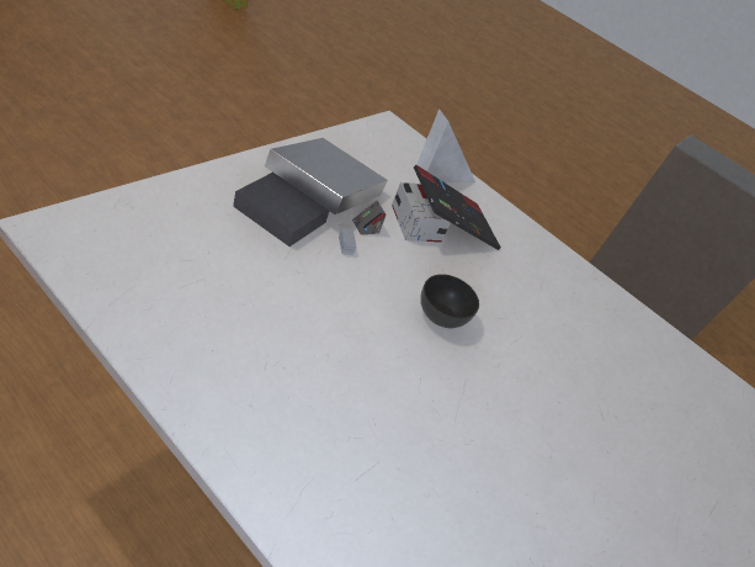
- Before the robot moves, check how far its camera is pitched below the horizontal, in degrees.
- 43°
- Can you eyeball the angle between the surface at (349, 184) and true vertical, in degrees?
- 78°
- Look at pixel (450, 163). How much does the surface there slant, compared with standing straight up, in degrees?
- 0°
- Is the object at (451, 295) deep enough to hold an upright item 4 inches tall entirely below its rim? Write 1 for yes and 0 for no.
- 0
